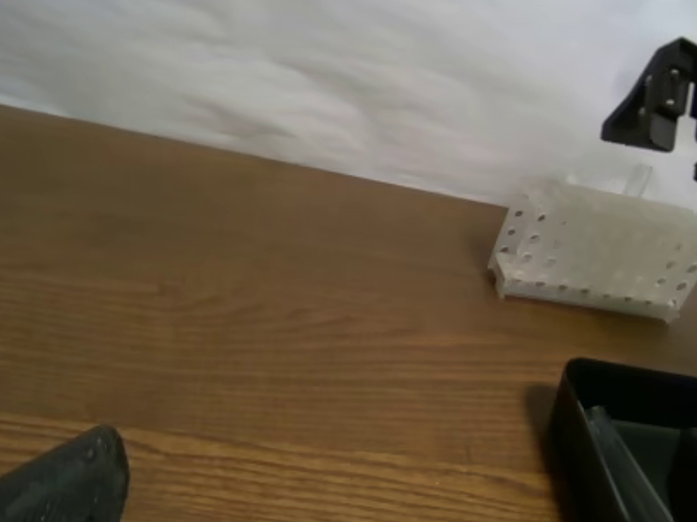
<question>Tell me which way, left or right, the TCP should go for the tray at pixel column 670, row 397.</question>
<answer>Right.</answer>
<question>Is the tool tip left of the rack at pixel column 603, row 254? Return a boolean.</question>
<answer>True</answer>
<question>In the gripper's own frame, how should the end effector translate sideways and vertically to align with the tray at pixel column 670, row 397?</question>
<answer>18.0 centimetres to the right; 17.6 centimetres down.</answer>
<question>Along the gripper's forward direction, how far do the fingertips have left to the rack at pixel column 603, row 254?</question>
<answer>Approx. 36.7 centimetres.</answer>
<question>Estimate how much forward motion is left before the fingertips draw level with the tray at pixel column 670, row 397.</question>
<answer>Approx. 22.8 centimetres.</answer>
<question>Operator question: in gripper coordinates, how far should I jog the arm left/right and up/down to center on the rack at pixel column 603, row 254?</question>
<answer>17.0 centimetres to the right; 13.7 centimetres down.</answer>
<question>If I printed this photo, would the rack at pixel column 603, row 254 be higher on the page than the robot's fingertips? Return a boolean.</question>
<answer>True.</answer>
